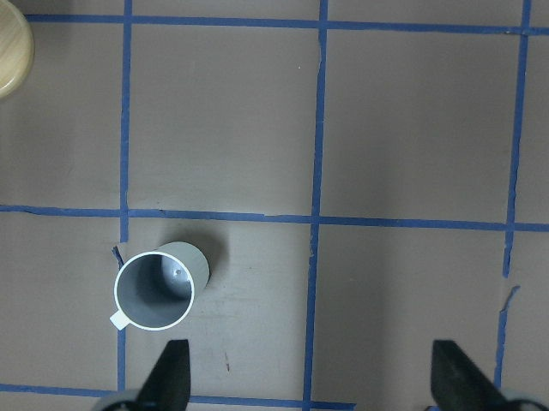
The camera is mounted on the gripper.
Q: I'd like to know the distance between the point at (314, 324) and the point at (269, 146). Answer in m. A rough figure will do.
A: 0.23 m
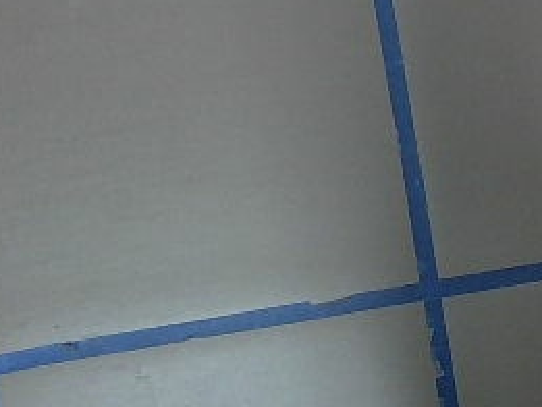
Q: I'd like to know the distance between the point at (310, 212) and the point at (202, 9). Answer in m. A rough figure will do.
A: 0.12 m
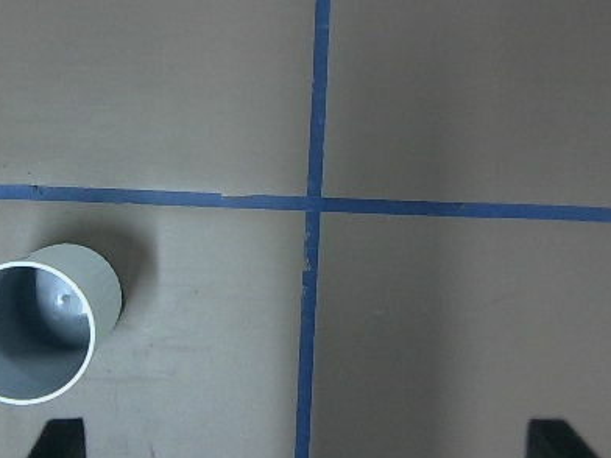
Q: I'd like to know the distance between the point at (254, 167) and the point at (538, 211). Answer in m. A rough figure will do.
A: 0.20 m
